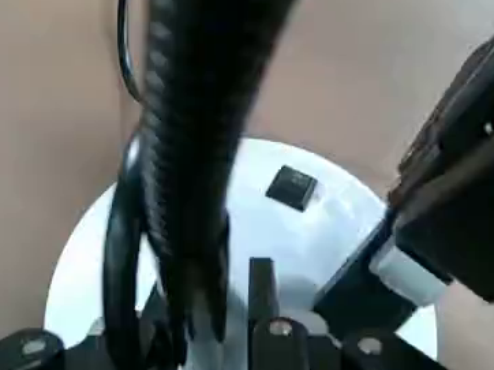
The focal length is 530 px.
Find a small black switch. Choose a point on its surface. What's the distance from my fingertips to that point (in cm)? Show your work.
Where the fingertips would meet: at (222, 288), depth ≈ 15.6 cm
Small black switch: at (292, 187), depth ≈ 21.8 cm
Forward = object depth - fingertip depth = 21.8 - 15.6 = 6.2 cm
Right of the fingertips ≈ 2.5 cm
Down from the fingertips ≈ -2.1 cm
Straight-line distance = √(forward² + right² + down²) = √(6.2² + 2.5² + (-2.1)²) = 7.0 cm
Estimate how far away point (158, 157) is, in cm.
6.1
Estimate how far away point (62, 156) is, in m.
0.23
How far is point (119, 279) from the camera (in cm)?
8.6
